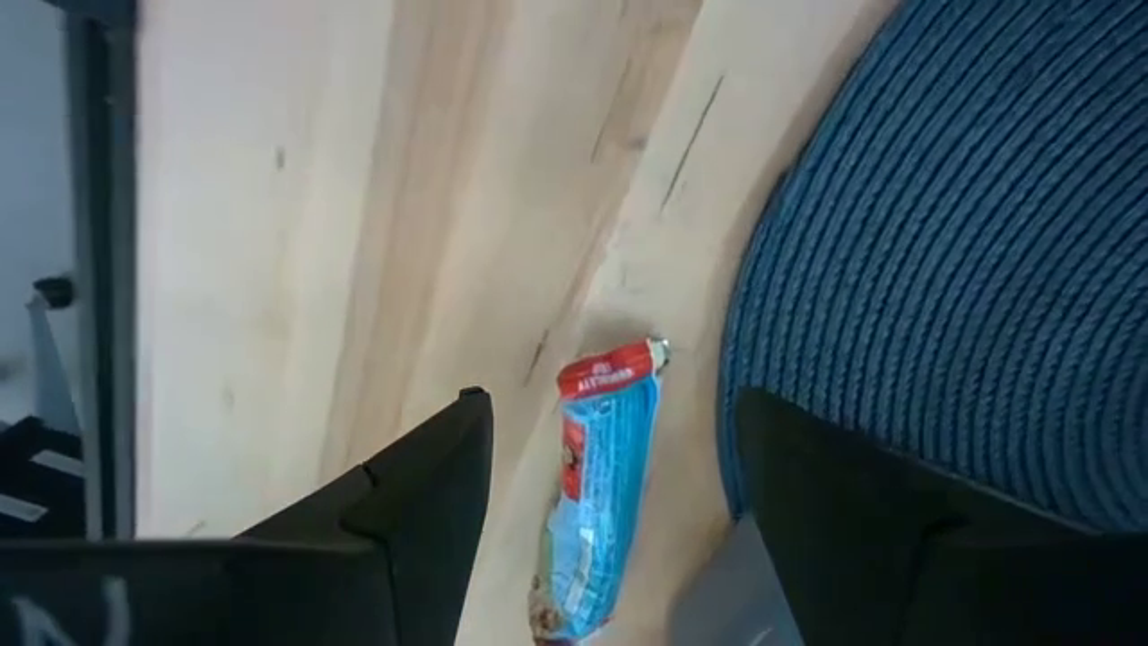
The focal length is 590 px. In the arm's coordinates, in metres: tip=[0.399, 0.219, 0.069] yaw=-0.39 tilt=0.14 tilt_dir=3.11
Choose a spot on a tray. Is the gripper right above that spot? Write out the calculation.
Tray: pixel (969, 270)
Going straight down, the gripper lands at: (639, 287)
Offset right in the picture ≈ 0.090 m
Offset up in the picture ≈ 0.010 m
Picture right, in the arm's axes = (cos(yaw), sin(yaw)) = (cos(-0.39), sin(-0.39)) = (0.925, -0.380)
Picture up, in the arm's axes = (-sin(yaw), cos(yaw)) = (0.380, 0.925)
Move = offset right · picture right + offset up · picture up = 0.090 · (0.925, -0.380) + 0.010 · (0.380, 0.925) = (0.087, -0.025) m
New position = tip + move = (0.399, 0.219) + (0.087, -0.025) = (0.486, 0.194) m
Distance to move = √(0.087² + (-0.025)²) = 0.091 m
Lined up (within 0.02 m)? 0.091 ≥ 0.02, so no
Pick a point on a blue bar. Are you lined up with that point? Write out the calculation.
Blue bar: pixel (598, 463)
Going straight down, the gripper lands at: (639, 287)
Offset right in the picture ≈ -0.009 m
Offset up in the picture ≈ -0.048 m
Picture right, in the arm's axes = (cos(yaw), sin(yaw)) = (cos(-0.39), sin(-0.39)) = (0.925, -0.380)
Picture up, in the arm's axes = (-sin(yaw), cos(yaw)) = (0.380, 0.925)
Move = offset right · picture right + offset up · picture up = -0.009 · (0.925, -0.380) + (-0.048) · (0.380, 0.925) = (-0.027, -0.041) m
New position = tip + move = (0.399, 0.219) + (-0.027, -0.041) = (0.372, 0.178) m
Distance to move = √((-0.027)² + (-0.041)²) = 0.049 m
Lined up (within 0.02 m)? 0.049 ≥ 0.02, so no
